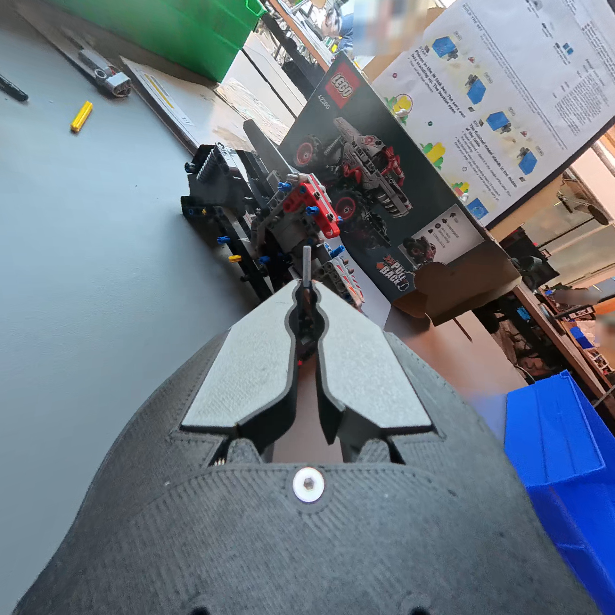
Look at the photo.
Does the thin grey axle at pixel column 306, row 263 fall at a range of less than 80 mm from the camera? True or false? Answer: False
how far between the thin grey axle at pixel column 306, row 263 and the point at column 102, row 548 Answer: 13.0 cm or so.
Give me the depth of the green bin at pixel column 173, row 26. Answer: Its depth is about 28.5 cm.
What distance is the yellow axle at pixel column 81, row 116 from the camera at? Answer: I'd say 18.7 cm.
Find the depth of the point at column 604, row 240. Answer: That's 456.3 cm.
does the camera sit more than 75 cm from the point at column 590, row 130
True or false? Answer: False
